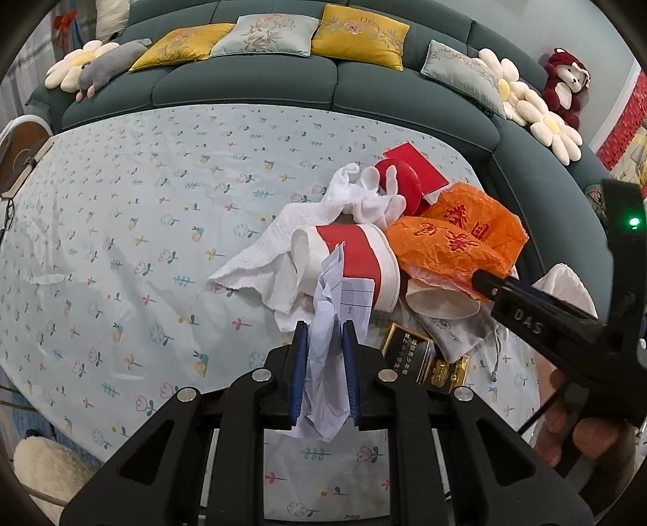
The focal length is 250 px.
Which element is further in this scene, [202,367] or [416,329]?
[416,329]

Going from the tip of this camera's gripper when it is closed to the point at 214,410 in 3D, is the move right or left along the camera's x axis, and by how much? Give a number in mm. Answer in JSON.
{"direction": "left", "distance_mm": 34}

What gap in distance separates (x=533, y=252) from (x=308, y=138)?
71.7cm

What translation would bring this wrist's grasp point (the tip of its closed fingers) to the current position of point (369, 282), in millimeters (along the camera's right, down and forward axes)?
(33, -21, 50)

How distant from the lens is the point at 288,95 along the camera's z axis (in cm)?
68.6

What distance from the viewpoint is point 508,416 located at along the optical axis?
0.594 feet

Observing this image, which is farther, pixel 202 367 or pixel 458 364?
pixel 458 364

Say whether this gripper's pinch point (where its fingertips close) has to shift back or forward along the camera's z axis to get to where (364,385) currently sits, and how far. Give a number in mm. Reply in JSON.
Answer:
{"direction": "back", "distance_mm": 57}

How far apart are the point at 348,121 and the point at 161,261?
1.251ft

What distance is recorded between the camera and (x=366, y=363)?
0.085 m

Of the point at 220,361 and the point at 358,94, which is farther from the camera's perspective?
the point at 358,94

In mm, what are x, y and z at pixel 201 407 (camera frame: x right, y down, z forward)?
(-39, 45, 62)

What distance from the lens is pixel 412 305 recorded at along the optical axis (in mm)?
220

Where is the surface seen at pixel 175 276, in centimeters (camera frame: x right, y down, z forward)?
(-14.5, 1.3, 21.1)

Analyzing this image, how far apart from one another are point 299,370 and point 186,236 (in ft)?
0.710

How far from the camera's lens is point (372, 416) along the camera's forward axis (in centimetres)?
6.2

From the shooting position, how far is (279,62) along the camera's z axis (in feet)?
2.208

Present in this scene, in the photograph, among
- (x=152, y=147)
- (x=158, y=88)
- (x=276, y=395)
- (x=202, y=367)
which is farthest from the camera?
(x=158, y=88)

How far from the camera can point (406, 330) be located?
8.25 inches

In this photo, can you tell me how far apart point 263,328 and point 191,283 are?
83 mm

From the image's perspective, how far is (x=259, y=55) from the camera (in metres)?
0.685

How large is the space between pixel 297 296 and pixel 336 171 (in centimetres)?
19.3

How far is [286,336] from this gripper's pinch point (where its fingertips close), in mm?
83

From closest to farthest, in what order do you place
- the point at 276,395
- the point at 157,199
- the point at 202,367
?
the point at 276,395 < the point at 202,367 < the point at 157,199

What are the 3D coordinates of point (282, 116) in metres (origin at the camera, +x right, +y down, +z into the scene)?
(-0.075, -0.260, 0.384)

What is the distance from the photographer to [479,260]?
18.6cm

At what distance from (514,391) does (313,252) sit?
0.276 m
